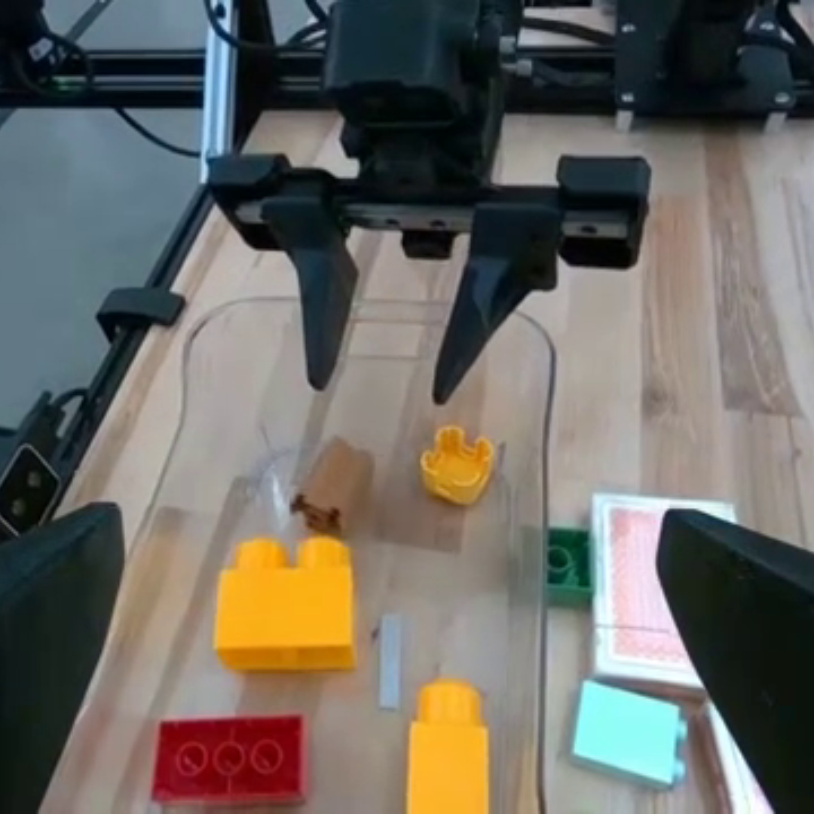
* **the red brick seen at column 229, row 758 sideways distance from gripper (centimeters; count left as positive):** 5.1
* **the big yellow brick seen at column 283, row 607 sideways distance from gripper (centimeters; use signs: + is left):** 3.0
* **Up/down to aim the gripper at the big yellow brick seen at column 283, row 607 (camera frame):** down
* **the big yellow brick seen at column 283, row 607 forward distance from tips along the gripper's axis (centimeters):** 18.8
* **Camera frame vertical offset sign from the tool axis for the red brick seen at column 229, row 758:** down
